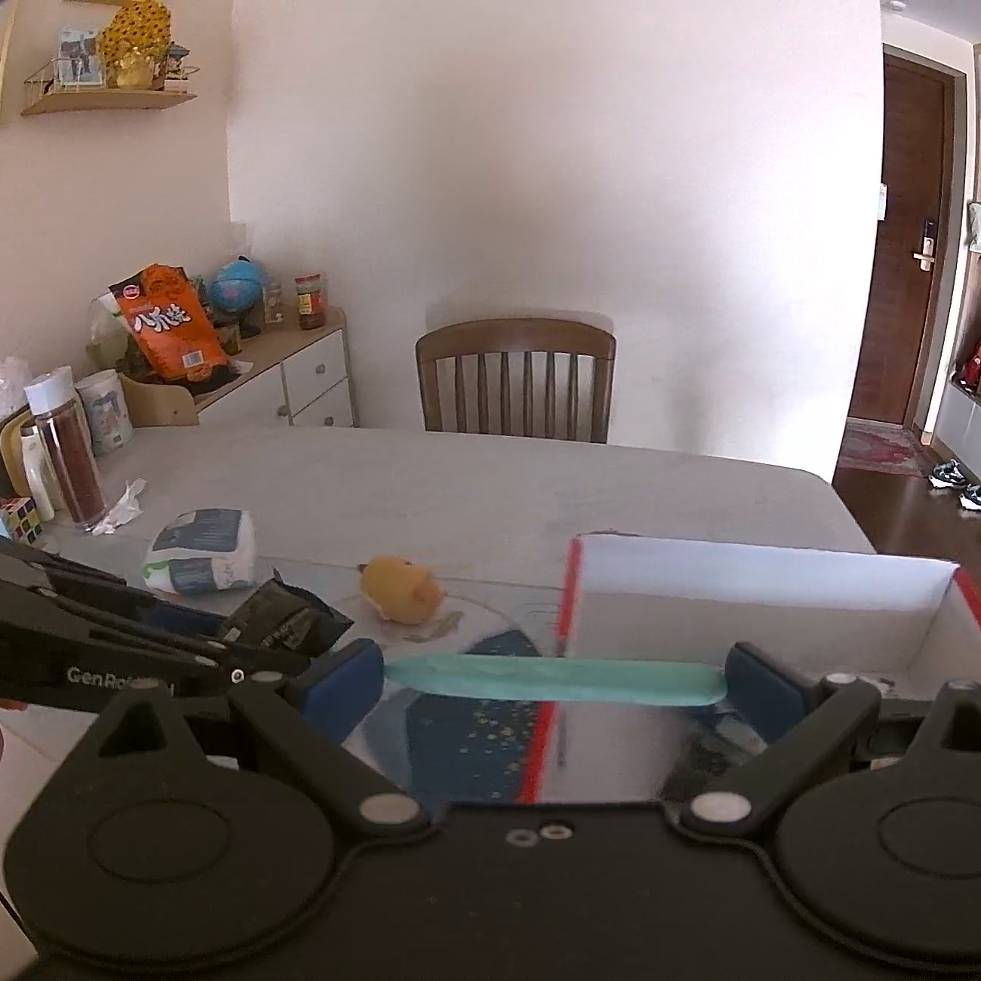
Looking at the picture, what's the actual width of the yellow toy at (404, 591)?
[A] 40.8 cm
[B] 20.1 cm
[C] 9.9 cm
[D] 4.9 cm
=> D
